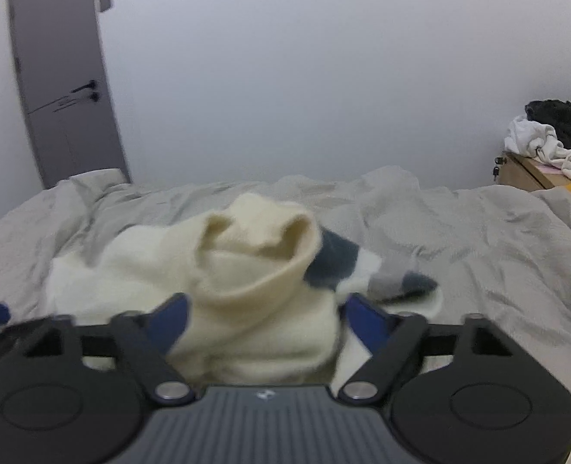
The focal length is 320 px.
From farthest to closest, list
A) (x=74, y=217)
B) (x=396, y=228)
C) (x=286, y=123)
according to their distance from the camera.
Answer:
(x=286, y=123) > (x=74, y=217) > (x=396, y=228)

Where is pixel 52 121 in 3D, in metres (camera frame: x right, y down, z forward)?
(-1.268, -0.600, 1.369)

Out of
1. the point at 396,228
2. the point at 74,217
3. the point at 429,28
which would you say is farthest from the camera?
the point at 429,28

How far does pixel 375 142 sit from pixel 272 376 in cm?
92.2

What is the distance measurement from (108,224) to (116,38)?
0.938 meters

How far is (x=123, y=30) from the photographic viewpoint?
3.358 ft

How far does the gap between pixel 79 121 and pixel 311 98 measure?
3.810ft

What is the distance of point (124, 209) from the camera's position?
0.722 m

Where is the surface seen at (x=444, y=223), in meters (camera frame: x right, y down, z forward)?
(0.268, -0.013, 0.504)

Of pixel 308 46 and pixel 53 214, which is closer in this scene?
pixel 53 214

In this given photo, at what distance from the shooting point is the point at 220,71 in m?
1.046

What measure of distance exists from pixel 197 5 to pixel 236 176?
2.244 ft

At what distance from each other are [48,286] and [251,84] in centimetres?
91.2

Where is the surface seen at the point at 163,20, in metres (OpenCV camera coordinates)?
(-0.450, -0.799, 0.973)

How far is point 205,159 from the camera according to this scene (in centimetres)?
125.4

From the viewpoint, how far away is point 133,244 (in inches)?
12.87

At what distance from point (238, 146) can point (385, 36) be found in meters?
0.661

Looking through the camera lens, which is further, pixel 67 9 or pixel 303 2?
pixel 67 9

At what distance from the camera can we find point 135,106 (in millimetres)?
1201

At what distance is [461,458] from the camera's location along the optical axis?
0.037 meters

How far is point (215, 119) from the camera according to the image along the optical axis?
1.150m

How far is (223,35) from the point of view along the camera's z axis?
970 mm

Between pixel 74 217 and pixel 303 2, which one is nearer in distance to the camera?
pixel 74 217
